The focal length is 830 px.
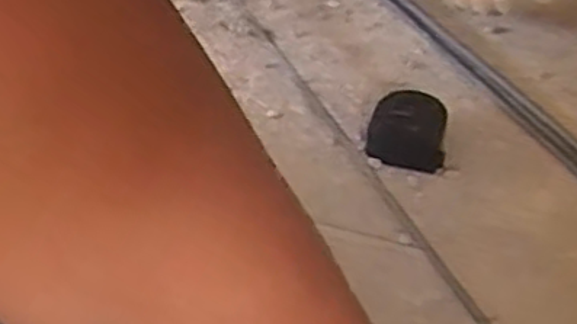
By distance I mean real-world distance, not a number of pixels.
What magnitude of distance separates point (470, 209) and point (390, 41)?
24.7cm

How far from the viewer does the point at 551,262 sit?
0.614 metres

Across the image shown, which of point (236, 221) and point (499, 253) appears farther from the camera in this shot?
point (499, 253)

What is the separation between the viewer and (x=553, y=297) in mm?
587

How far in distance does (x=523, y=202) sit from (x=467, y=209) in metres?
0.047

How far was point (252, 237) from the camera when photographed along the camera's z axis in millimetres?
204

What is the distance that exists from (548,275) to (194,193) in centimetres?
46.5

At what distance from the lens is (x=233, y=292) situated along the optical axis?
199 millimetres

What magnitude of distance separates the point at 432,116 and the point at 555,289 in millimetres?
173

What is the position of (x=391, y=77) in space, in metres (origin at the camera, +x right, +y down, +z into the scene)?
(0.099, -0.080, 0.797)

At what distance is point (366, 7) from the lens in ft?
2.914

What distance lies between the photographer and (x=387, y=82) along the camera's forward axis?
31.15 inches

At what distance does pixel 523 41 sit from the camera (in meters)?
0.858

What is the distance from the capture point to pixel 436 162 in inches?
26.28

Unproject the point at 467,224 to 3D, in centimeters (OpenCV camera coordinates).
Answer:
(14.0, 4.9, 64.2)

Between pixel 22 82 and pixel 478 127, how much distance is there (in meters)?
0.594

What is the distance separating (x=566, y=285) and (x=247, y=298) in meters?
0.453

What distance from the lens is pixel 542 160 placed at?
0.701 metres

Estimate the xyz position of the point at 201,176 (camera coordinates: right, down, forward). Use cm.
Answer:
(-2.1, 0.4, 20.1)
